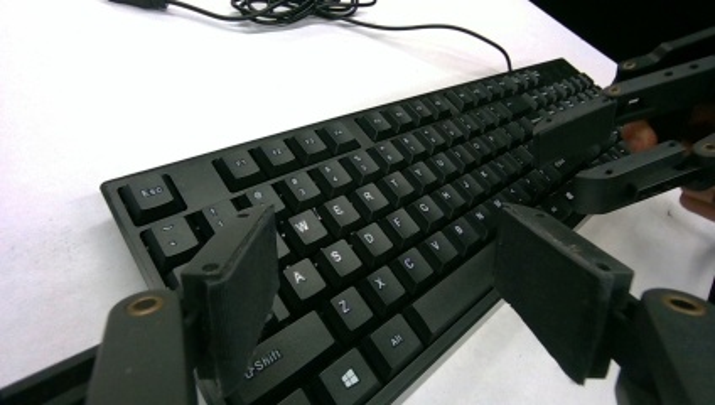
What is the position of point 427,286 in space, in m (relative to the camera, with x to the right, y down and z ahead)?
(0.032, 0.037, 0.163)

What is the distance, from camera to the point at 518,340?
17.9cm

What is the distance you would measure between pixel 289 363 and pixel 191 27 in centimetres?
23.0

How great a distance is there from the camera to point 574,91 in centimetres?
33.6

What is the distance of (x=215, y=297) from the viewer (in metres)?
0.066

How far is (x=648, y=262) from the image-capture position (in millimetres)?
252

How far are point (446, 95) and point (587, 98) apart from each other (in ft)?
0.552

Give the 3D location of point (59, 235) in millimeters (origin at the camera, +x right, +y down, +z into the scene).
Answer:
(-114, 13, 139)

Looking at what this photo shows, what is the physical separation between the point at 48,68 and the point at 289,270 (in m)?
0.170

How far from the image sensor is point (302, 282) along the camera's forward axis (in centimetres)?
13.9

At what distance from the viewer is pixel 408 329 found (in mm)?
144

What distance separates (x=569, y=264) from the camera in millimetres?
71

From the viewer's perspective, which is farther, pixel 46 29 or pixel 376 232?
pixel 46 29

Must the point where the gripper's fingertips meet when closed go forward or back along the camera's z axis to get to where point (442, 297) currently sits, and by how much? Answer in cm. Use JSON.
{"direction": "forward", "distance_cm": 4.5}

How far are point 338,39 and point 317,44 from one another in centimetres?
2.4

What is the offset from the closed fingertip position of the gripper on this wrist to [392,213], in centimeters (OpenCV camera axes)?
(0.7, -0.1, 6.2)

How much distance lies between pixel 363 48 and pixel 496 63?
0.157 m

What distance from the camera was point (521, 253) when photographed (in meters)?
0.086

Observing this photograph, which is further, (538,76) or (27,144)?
(538,76)

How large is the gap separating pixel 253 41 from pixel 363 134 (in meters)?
0.121

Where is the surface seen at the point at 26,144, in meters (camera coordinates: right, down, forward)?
(-0.143, -0.025, 0.157)

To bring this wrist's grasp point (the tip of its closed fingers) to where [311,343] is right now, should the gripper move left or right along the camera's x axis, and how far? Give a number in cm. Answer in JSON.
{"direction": "left", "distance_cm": 2.6}

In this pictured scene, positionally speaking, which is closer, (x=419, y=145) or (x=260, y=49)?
(x=419, y=145)

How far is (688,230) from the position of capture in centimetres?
29.7

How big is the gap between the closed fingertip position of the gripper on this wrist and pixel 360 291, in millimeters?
49

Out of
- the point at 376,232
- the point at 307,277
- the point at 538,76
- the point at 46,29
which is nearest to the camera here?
the point at 307,277

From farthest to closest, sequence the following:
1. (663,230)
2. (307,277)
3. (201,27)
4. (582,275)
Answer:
(663,230), (201,27), (307,277), (582,275)
